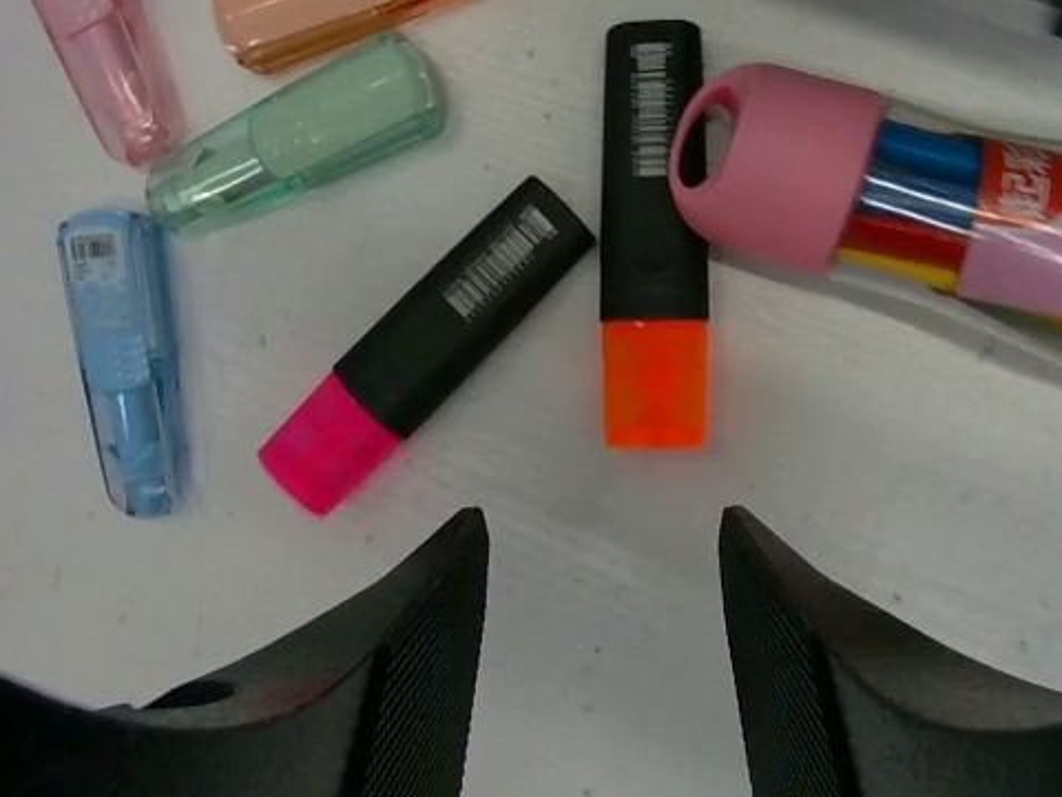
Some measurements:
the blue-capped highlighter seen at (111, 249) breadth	2.4 centimeters
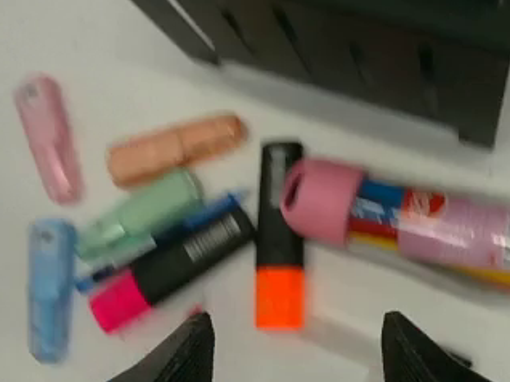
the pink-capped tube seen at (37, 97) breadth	2.5 centimeters
